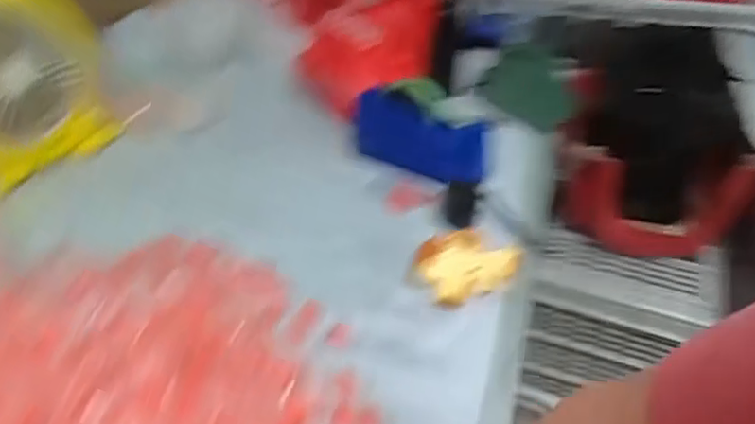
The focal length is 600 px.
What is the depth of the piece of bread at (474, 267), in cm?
68.4
